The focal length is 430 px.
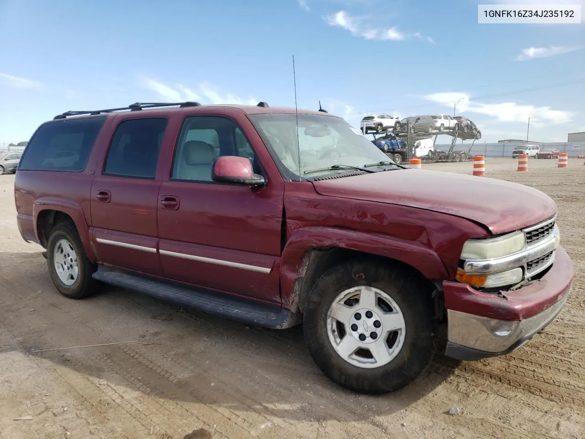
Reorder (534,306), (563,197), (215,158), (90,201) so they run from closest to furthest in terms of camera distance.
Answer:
(534,306) < (215,158) < (90,201) < (563,197)

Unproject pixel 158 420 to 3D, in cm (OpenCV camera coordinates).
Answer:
(-83, 124, 264)

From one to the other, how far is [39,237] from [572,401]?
5452 mm

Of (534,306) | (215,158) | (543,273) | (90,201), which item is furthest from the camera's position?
(90,201)

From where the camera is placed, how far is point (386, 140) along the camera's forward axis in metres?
30.2

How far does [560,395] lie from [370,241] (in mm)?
1580

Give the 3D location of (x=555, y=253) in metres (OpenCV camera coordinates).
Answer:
(1.92, 0.25, 3.12)

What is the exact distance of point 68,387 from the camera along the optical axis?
3.04 m

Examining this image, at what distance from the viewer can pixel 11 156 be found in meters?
28.5

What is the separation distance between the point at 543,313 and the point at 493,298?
39 centimetres

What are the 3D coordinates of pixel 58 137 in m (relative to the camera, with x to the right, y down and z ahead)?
(-2.73, -0.95, 5.00)

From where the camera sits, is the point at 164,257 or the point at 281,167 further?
the point at 164,257

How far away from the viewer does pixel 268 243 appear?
310 cm

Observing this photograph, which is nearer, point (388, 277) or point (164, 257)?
point (388, 277)

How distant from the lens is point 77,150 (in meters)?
4.69

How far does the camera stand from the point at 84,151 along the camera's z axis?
181 inches

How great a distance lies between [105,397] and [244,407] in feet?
3.18

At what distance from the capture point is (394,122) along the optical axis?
30.9m

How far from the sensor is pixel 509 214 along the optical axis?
254 centimetres

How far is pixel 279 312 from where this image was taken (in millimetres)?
3195

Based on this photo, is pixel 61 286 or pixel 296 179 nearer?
pixel 296 179

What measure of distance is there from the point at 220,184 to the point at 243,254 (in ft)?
1.91

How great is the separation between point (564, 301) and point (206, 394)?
2435 mm
